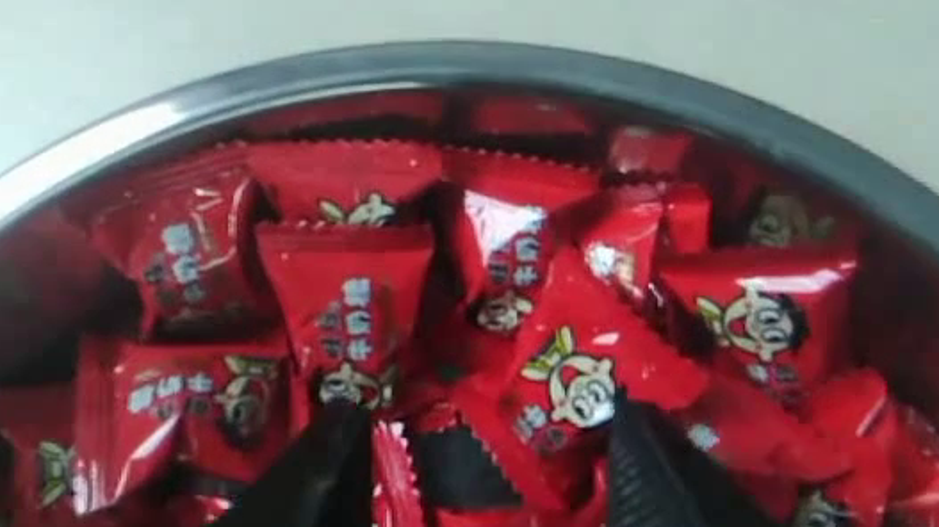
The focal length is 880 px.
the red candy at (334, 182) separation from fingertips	5.0 cm.
